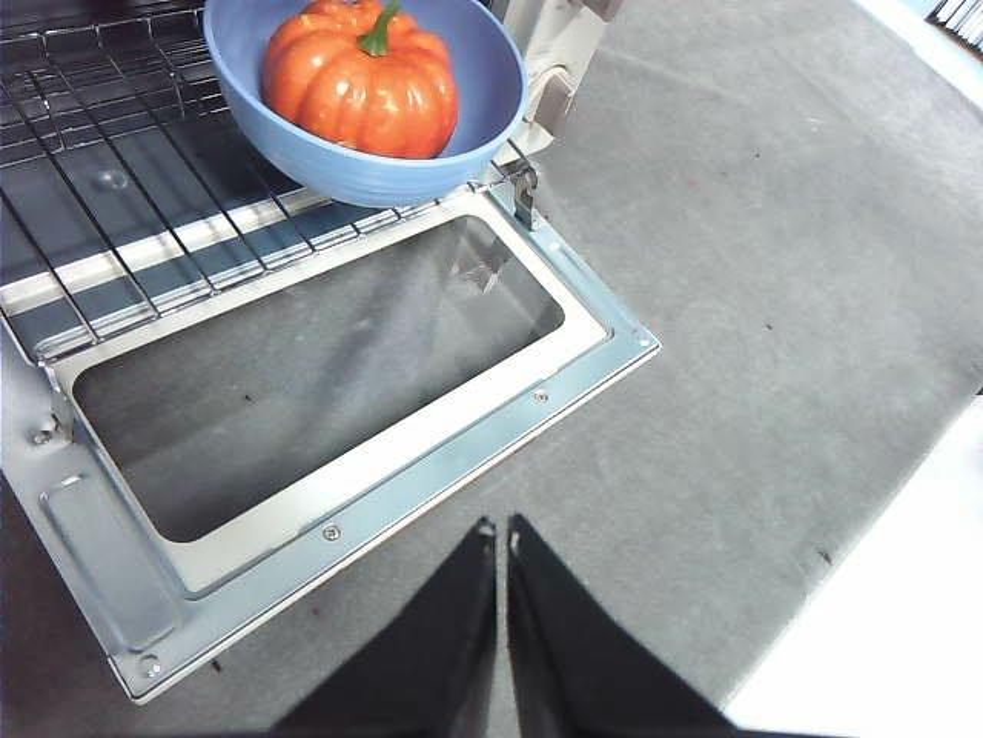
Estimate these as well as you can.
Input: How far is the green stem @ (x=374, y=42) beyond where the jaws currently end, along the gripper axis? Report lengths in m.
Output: 0.211 metres.
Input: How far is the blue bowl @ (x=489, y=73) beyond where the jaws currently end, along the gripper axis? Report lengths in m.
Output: 0.254 metres.
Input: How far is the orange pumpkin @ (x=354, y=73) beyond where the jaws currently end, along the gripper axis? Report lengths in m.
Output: 0.199 metres.
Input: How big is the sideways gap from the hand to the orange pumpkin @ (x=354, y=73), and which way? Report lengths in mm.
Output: Left by 61 millimetres.
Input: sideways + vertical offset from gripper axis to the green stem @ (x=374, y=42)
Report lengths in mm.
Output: Left by 54 millimetres and up by 98 millimetres.
